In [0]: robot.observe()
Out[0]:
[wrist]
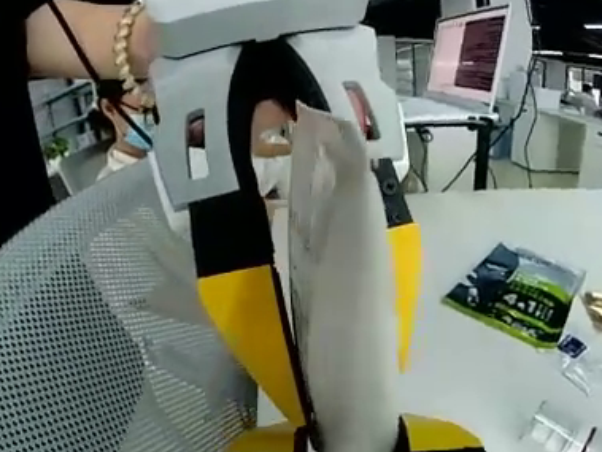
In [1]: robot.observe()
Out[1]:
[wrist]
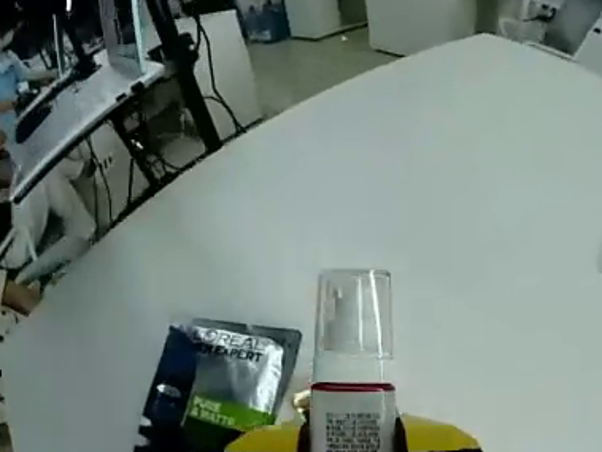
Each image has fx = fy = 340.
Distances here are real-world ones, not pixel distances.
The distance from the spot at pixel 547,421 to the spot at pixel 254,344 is 219 mm.
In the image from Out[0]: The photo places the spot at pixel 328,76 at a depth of 113 mm.
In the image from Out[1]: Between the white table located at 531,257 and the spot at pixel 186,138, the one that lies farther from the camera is the spot at pixel 186,138.
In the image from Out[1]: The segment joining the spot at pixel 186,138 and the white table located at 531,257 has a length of 2154 mm.
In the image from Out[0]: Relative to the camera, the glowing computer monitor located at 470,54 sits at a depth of 603 mm.
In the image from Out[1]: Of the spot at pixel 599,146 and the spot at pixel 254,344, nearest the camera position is the spot at pixel 254,344.
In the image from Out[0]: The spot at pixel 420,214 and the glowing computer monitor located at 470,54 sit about 434 mm from each other.
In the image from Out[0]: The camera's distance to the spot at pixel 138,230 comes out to 248 mm.
